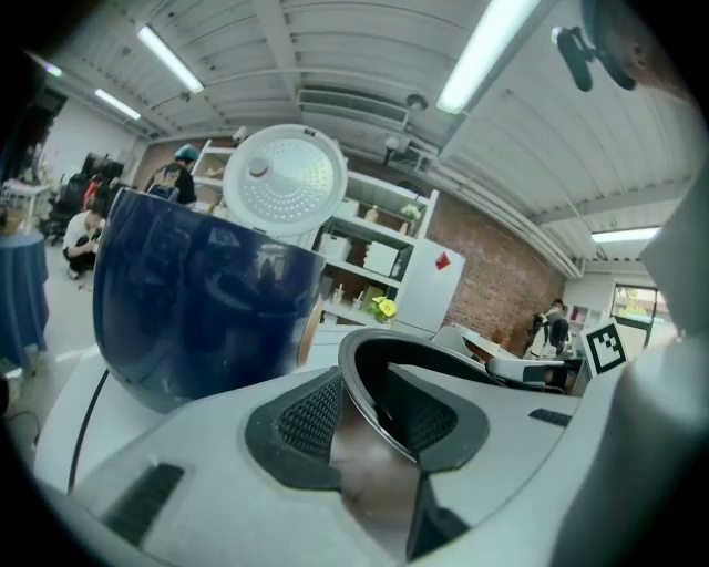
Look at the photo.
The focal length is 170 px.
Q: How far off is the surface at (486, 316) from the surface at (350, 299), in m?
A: 2.104 metres.
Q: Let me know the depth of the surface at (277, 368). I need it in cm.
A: 14.1 centimetres.
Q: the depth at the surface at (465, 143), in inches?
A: 57.0 inches.
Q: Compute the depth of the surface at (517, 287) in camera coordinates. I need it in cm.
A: 222.5 centimetres.
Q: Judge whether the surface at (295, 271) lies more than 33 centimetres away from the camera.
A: Nope.
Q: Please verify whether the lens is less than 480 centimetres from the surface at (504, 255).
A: Yep.
